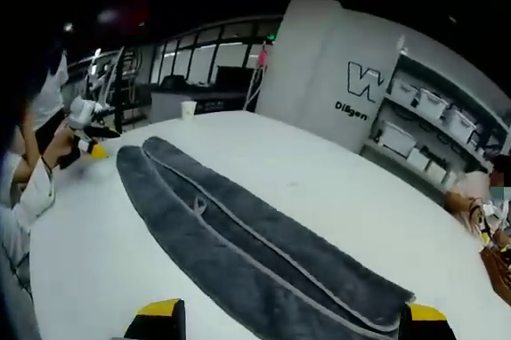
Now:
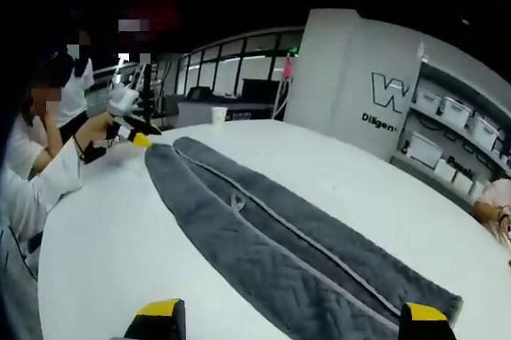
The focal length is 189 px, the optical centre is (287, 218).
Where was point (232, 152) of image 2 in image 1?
[198, 151]
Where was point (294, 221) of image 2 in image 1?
[250, 222]
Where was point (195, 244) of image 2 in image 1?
[163, 249]
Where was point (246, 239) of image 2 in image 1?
[206, 242]
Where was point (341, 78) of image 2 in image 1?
[316, 67]
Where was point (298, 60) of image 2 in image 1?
[274, 49]
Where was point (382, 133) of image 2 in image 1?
[355, 121]
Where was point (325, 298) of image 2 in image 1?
[276, 295]
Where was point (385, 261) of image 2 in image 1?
[336, 258]
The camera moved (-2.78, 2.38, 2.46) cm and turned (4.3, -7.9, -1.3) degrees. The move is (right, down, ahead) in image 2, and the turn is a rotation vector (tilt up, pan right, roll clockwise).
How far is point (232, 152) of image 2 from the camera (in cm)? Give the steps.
Match in image 1: (198, 151)
Lens distortion: too large to triangulate
Estimated depth ≈ 48.6 cm
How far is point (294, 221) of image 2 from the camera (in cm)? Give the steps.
Match in image 1: (250, 222)
Lens distortion: small
Corrected for the turn = (250, 222) rotated by (-4.3, 7.9, 1.3) degrees = (276, 236)
Shift in x = 276 − 294 = -18 px
Pixels from centre = 276 − 287 = -11 px
Depth = (focal length × move right − pixels from centre × move ahead) / shift = (189 × (-2.78) − (-11) × 2.46) / (-18) = (-525.42 − (-27.06)) / (-18) = -498.36 / (-18) = 27.7 cm
